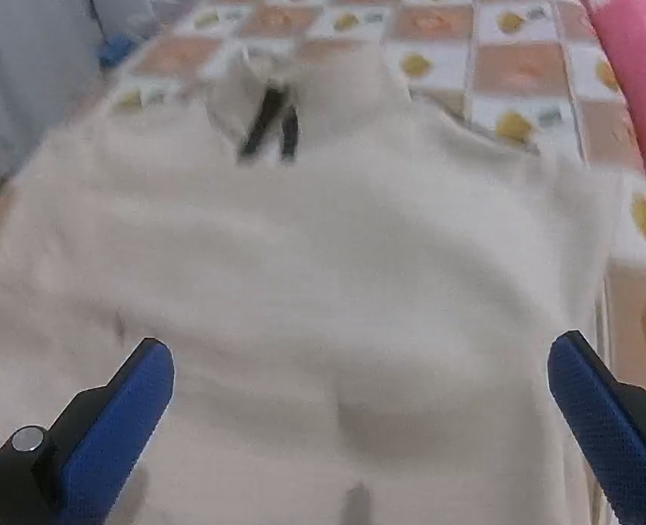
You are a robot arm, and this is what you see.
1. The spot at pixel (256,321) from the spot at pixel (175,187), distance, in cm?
15.2
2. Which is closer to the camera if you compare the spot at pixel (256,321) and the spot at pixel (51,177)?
spot at pixel (256,321)
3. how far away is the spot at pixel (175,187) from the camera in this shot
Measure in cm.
35.9
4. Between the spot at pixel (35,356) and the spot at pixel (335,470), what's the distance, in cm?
22.9
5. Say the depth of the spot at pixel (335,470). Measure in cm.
22.7
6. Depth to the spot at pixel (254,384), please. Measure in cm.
24.6
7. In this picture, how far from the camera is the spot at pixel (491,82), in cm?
43.1
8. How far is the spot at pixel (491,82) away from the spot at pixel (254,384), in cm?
37.5
